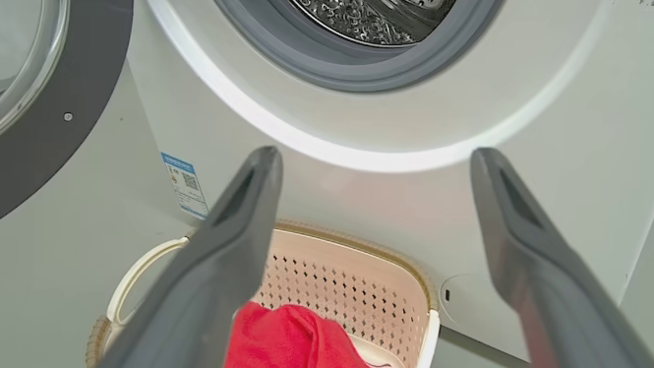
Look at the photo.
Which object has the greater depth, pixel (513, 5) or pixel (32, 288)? pixel (32, 288)
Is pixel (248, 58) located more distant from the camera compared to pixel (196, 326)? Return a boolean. true
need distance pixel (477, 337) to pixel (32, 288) roughly 0.593 m
